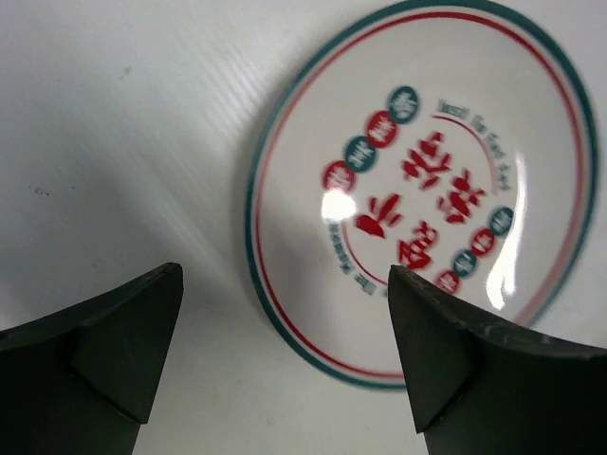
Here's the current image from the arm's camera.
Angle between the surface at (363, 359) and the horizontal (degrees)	42
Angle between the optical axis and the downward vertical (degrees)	21
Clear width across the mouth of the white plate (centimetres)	19.0
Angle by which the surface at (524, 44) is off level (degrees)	21
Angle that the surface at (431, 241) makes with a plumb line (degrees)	89
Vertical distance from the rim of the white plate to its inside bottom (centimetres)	1.6
